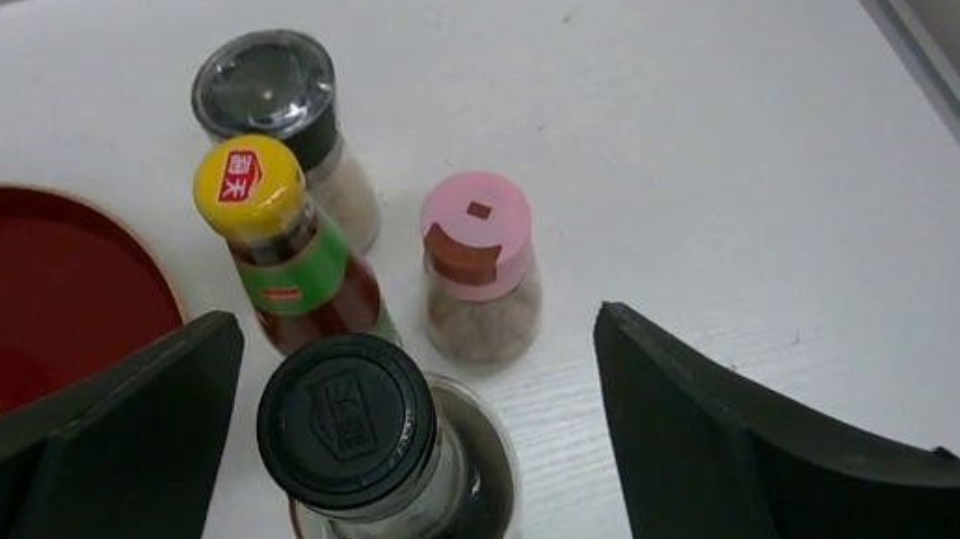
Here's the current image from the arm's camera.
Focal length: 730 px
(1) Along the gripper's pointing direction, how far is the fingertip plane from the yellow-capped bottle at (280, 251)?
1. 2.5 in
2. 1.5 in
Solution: 1.
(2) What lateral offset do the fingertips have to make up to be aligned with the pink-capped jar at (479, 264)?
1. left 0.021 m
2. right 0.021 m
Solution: 2.
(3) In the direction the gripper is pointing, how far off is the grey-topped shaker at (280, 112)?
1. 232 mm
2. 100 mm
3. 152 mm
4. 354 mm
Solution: 3.
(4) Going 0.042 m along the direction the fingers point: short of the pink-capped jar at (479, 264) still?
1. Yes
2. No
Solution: 1.
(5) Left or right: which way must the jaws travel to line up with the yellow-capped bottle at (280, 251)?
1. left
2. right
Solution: 1.
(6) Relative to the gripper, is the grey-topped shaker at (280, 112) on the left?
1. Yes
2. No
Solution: 1.
